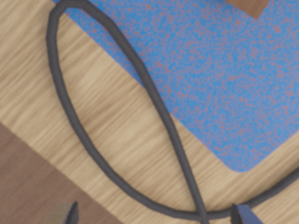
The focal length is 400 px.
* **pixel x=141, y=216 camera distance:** 11.1 inches.
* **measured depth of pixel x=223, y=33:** 9.3 inches.
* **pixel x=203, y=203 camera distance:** 10.7 inches.
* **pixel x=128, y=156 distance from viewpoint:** 10.5 inches.
